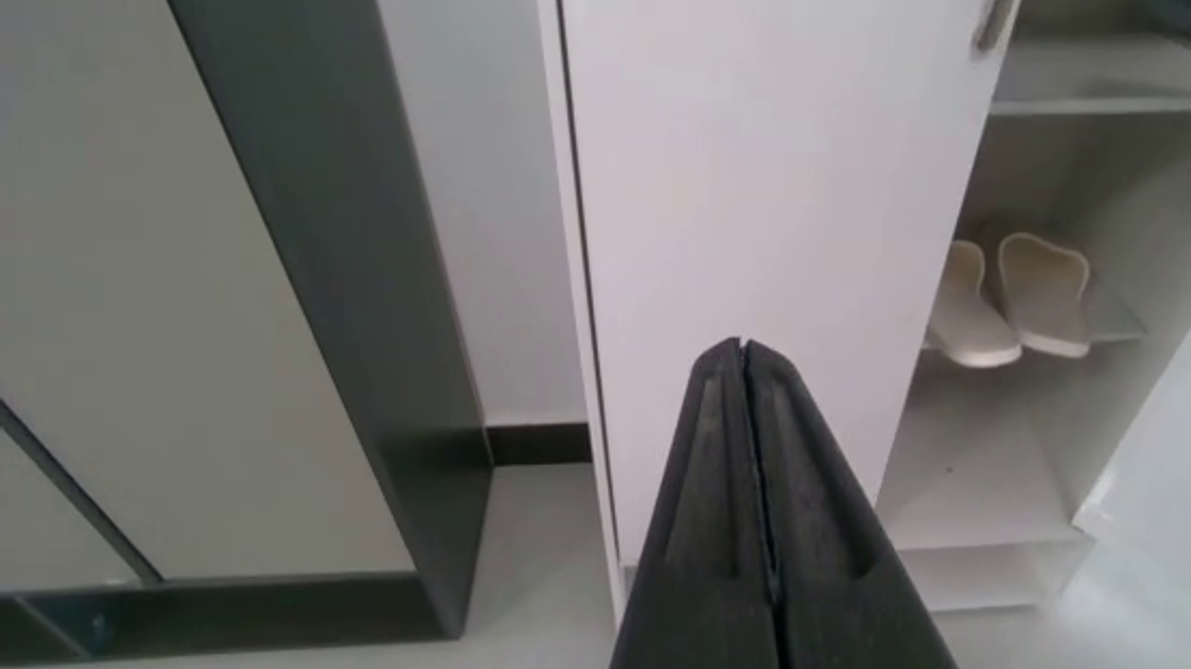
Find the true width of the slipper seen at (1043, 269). Approximately 77 millimeters
